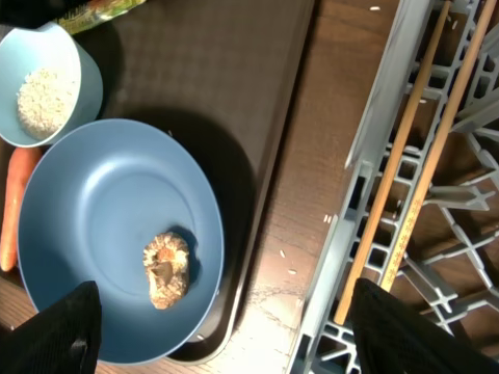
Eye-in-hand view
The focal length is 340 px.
**Question:** I need to line up with the dark-brown serving tray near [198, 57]. How far sideways, in inches?
**Answer:** left 1.2

**Question:** How far forward until the jaws are level with the light-blue cup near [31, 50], in inches?
**Answer:** 11.4

**Question:** Does the end effector need a leftward or rightward shift to align with the light-blue cup?
**Answer:** left

**Question:** How far does the arm still need to advance before the fingertips are even with the dark-brown serving tray, in inches?
**Answer:** 10.1

**Question:** For pointing straight at the light-blue cup, is the needed shift up or down in the camera frame?
**Answer:** up

